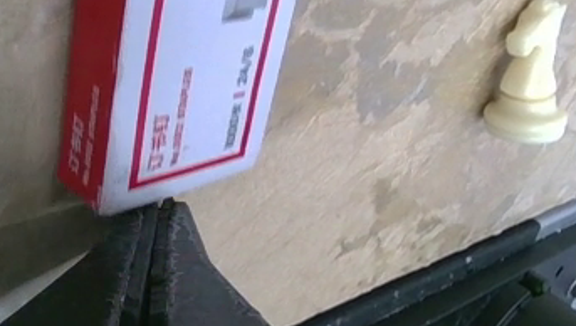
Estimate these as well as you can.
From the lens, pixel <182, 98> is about 120 millimetres away.
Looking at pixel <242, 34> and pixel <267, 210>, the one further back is pixel <267, 210>.
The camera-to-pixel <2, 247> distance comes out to 128 millimetres.
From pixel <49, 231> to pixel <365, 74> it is 89 millimetres.
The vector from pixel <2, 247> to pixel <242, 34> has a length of 58 millimetres.
